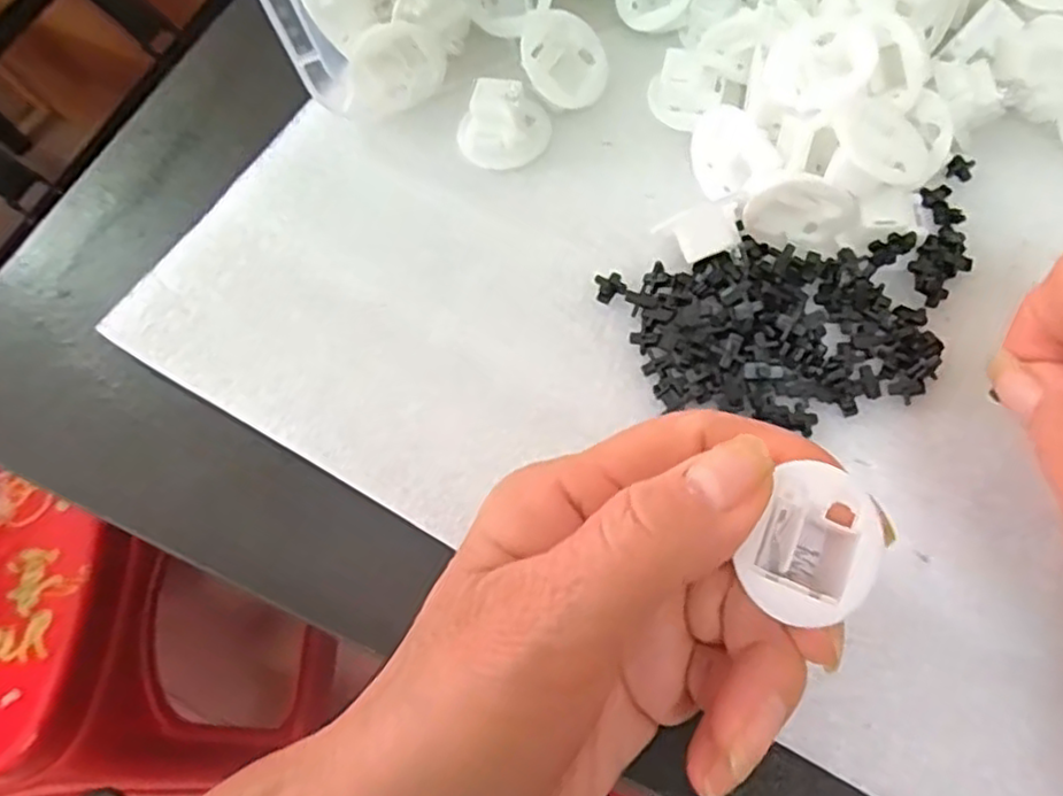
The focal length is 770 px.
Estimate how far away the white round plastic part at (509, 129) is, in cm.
26.5
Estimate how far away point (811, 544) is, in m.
0.155
